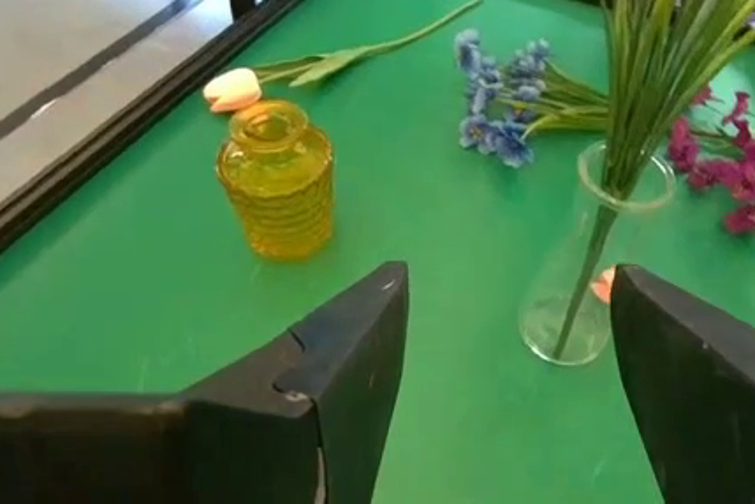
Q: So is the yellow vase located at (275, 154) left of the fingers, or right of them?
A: Left, that's it.
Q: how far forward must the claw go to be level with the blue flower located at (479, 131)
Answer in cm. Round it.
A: Something like 37 centimetres.
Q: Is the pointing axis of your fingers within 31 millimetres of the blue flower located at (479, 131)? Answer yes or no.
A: no
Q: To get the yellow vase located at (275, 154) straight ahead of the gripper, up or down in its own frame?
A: It's down in the gripper's frame.
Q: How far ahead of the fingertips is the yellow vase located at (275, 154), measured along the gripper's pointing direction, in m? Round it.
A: About 0.23 metres.
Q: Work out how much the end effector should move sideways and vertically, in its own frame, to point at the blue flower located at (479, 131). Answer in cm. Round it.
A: Move the gripper 2 centimetres right and 6 centimetres down.
